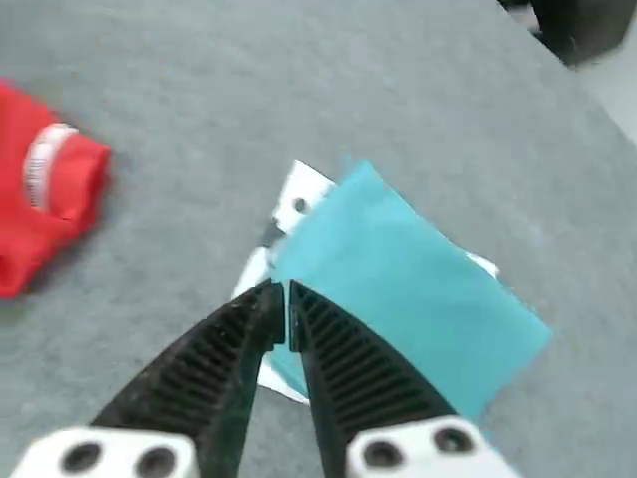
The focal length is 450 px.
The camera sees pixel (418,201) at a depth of 34.7 cm.
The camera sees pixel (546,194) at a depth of 39.2 cm.
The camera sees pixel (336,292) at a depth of 28.1 cm.
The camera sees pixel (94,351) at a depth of 26.5 cm.
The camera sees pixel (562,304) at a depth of 38.8 cm.
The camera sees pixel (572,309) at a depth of 39.2 cm.
